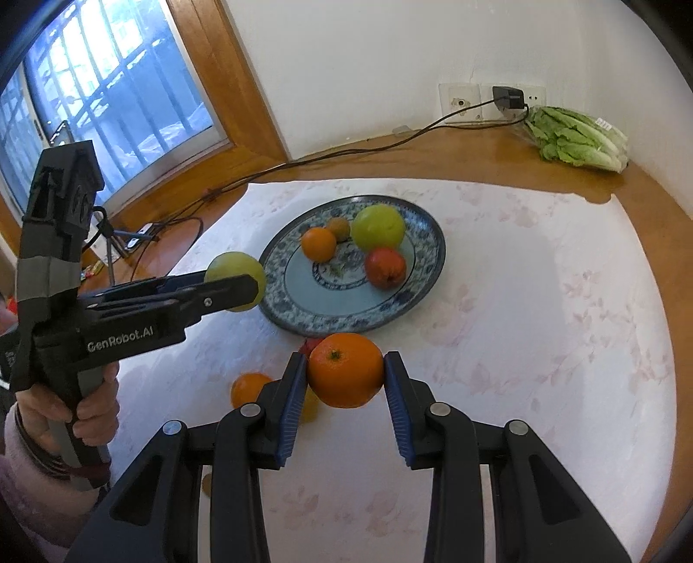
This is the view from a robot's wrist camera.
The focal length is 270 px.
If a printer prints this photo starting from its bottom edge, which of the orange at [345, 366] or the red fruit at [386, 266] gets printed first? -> the orange
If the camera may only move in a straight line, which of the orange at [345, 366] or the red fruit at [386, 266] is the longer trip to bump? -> the red fruit
